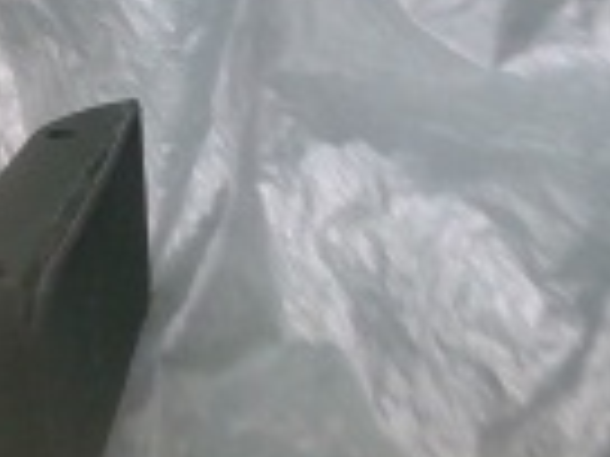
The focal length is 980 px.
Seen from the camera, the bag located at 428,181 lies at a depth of 133 mm.
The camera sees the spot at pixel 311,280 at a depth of 122 mm.
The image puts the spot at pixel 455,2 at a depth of 158 mm.
